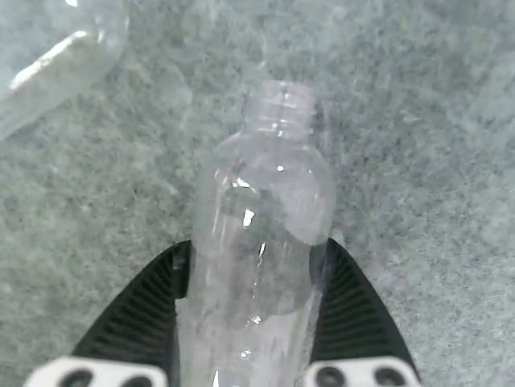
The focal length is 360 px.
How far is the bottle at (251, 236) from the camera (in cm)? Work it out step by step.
Physical span: about 4.7 cm
Edge pixels: (193, 228), (324, 248)
Apparent span = sqrt((324 - 193)^2 + (248 - 228)^2) = 133 px
Depth = focal length * physical span / apparent span = 360 * 4.7 / 133 = 12.7 cm
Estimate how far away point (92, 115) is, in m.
0.116
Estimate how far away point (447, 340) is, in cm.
15.8
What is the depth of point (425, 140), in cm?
13.0
